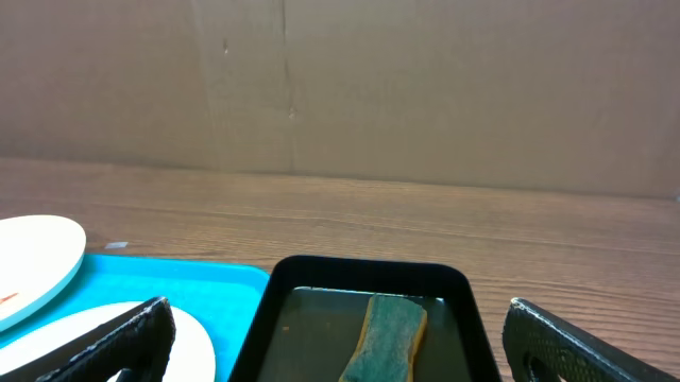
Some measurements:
Q: which is deeper point (571,69) or point (401,341)
Format: JSON
A: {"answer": "point (571,69)"}
Q: Would you say point (657,72) or point (582,323) is farther from the camera? Format: JSON
A: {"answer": "point (657,72)"}
Q: If you measured from the camera, would point (491,87) or point (286,270) be closer? Format: JSON
A: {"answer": "point (286,270)"}
Q: So how far away from us is point (385,282) in this picture, in millimeters? Format: JSON
A: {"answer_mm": 353}
Q: how far apart point (582,323) and point (286,270)
I need it in millimeters. Format: JSON
A: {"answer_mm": 295}
Q: What is the direct line distance between point (385,282) and point (401,341), in millimeters? Format: JSON
A: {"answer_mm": 76}
Q: Point (571,69) and point (657,72): distance, in millimeters? Format: JSON
A: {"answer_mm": 116}
